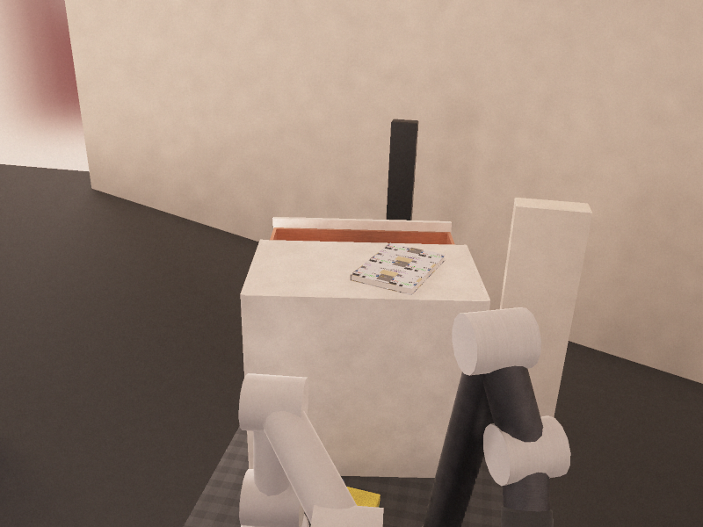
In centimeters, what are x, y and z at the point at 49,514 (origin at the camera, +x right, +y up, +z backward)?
(-111.6, -92.8, -236.3)

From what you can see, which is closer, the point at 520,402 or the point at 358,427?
the point at 520,402

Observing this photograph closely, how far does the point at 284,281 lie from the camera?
4.327 ft

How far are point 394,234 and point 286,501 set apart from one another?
2.526 ft

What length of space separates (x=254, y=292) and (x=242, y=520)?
42.9 centimetres

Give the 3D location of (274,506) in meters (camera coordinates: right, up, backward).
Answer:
(-0.142, -0.447, -1.177)

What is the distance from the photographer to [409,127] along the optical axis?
2.873 m

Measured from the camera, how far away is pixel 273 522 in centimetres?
118.4

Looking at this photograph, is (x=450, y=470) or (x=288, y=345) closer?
(x=450, y=470)

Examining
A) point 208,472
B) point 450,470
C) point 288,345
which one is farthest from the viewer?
point 208,472

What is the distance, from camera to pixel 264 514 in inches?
46.43

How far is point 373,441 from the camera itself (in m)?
1.401

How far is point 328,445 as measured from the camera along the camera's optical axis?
1.406 metres

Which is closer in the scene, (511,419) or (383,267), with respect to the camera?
(511,419)

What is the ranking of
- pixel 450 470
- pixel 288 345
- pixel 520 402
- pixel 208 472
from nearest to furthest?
pixel 520 402 < pixel 450 470 < pixel 288 345 < pixel 208 472

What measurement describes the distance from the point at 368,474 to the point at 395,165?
1.785 meters

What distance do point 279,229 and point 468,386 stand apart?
3.192ft

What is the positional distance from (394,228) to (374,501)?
700 millimetres

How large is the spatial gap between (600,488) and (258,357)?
1.861 meters

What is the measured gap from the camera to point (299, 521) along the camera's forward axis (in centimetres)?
118.5

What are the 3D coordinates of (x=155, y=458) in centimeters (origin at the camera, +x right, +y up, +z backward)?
(-81.5, -80.8, -265.3)

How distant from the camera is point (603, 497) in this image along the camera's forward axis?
2.515 m

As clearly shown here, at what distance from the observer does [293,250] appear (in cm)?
146.9
